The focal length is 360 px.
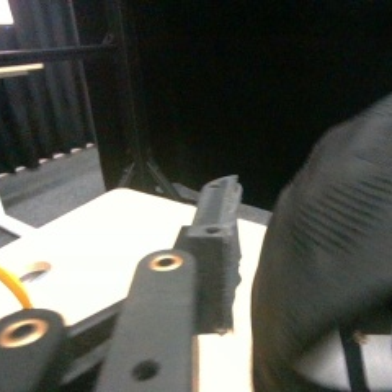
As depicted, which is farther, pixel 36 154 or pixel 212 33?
pixel 36 154

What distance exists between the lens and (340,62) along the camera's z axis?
3.032ft

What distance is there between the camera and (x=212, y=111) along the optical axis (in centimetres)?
129.4

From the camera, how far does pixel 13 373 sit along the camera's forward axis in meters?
0.055

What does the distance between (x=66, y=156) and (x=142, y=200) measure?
6.904 feet

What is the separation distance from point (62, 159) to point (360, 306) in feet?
8.885

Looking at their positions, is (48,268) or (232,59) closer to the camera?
(48,268)

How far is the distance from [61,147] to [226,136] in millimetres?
1612

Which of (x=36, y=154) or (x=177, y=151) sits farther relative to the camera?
(x=36, y=154)

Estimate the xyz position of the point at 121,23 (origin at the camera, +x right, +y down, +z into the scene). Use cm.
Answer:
(-26.2, -62.4, 133.5)

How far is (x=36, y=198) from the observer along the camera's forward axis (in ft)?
6.762

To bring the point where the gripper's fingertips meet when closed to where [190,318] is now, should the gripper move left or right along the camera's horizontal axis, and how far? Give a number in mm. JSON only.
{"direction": "left", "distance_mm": 28}

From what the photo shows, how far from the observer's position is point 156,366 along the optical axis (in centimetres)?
5.2

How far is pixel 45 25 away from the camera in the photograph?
225.3cm

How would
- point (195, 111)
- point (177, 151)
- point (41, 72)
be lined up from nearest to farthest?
point (195, 111) → point (177, 151) → point (41, 72)

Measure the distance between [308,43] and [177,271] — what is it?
3.431 ft

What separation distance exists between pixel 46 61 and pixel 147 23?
0.376 m

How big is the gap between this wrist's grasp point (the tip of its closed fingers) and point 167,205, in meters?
0.549

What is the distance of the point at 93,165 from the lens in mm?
2463

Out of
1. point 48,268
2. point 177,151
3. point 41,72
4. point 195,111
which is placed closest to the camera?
point 48,268

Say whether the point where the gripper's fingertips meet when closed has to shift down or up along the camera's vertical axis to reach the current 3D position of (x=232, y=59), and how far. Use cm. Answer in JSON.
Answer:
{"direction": "up", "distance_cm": 45.3}

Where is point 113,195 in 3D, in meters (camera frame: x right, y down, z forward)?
(-0.151, -0.001, 0.699)

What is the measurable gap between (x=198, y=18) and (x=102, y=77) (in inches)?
19.48

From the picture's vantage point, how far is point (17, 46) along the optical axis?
216.1 cm

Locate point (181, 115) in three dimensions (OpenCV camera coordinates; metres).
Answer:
(-0.048, -0.314, 1.405)

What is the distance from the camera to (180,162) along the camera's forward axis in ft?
4.984

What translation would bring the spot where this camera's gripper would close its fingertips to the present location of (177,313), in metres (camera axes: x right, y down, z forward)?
(-0.030, 0.012, -0.049)
